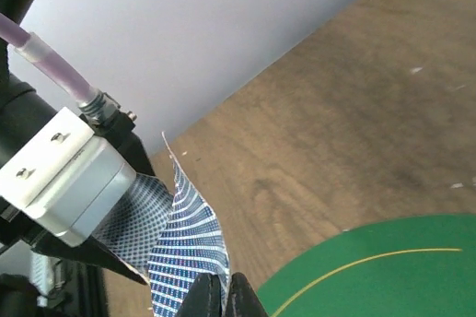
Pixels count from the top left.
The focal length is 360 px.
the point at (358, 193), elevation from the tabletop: 0 cm
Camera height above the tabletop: 38 cm
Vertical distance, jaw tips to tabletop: 29 cm
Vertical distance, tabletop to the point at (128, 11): 20 cm
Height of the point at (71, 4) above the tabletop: 26 cm
